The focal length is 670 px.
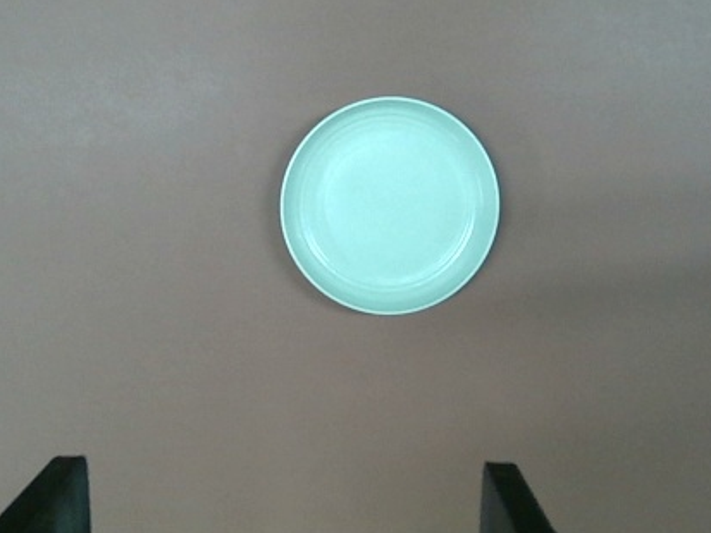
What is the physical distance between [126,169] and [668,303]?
0.538m

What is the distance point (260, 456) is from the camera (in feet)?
2.222

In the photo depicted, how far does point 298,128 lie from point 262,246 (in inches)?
4.62

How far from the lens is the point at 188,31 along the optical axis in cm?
59.5

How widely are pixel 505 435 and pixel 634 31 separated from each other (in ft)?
1.332

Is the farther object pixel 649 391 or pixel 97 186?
pixel 649 391

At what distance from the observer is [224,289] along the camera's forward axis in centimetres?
64.3

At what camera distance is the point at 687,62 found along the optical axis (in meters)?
0.619

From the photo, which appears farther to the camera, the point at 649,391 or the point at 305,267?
the point at 649,391

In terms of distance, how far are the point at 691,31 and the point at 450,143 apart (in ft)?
0.799

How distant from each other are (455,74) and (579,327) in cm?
27.3

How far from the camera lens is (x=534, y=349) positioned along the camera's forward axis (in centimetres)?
66.7

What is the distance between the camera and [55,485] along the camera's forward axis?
5.28 inches

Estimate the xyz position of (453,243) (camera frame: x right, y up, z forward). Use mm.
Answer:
(92, 22, 637)

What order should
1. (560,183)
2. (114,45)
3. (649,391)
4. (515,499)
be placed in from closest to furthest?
1. (515,499)
2. (114,45)
3. (560,183)
4. (649,391)

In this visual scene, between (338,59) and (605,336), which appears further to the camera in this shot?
(605,336)

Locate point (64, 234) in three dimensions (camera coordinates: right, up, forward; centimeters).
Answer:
(-27.9, 3.1, 62.6)

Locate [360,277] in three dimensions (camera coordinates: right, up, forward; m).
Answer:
(0.004, -0.010, 0.640)

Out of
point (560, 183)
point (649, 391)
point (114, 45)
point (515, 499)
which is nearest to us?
point (515, 499)

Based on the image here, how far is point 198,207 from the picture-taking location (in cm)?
62.7

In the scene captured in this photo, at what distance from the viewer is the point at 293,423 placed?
26.45 inches

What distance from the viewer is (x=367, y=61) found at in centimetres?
60.7

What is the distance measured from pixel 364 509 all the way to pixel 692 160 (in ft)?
1.544
